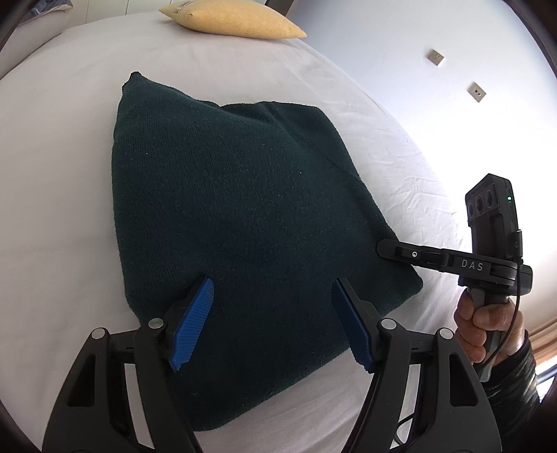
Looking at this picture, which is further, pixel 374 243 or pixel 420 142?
pixel 420 142

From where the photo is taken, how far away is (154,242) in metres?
0.11

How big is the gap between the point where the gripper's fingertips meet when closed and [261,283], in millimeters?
17

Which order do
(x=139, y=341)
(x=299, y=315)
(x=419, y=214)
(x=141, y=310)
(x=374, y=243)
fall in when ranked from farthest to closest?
(x=419, y=214) → (x=374, y=243) → (x=299, y=315) → (x=141, y=310) → (x=139, y=341)

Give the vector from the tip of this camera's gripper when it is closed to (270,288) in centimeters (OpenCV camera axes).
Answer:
(-0.1, 0.7, 1.7)

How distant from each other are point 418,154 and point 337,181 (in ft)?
1.35

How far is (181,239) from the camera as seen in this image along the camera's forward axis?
125mm

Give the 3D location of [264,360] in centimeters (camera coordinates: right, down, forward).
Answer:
(-0.4, 8.8, 12.5)

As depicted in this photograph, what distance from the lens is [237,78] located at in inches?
11.45

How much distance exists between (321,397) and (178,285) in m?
0.14

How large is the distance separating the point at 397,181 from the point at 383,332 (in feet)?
1.05

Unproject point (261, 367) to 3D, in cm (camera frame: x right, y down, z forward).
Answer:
(-0.6, 9.3, 12.2)

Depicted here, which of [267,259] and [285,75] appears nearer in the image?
[267,259]

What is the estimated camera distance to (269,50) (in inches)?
17.46

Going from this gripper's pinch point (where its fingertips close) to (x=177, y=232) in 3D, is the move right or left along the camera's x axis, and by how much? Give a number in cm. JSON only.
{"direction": "left", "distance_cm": 5.7}

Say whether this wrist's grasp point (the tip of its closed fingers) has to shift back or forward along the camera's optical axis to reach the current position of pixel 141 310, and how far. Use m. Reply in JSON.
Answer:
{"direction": "back", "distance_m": 0.028}

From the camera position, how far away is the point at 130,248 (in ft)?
0.35

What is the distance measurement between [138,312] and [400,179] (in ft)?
1.32

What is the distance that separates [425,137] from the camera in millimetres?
501

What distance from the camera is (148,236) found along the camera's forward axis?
113 millimetres

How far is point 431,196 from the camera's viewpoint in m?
0.36

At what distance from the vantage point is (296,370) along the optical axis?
0.13 metres

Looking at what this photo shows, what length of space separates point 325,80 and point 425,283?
0.51 m

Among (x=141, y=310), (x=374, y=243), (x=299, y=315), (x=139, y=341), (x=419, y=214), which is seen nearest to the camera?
(x=139, y=341)

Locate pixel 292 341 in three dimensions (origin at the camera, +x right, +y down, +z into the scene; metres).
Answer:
(0.015, 0.081, 0.139)

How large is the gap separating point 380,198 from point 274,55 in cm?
45.8

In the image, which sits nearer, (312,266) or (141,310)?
(141,310)
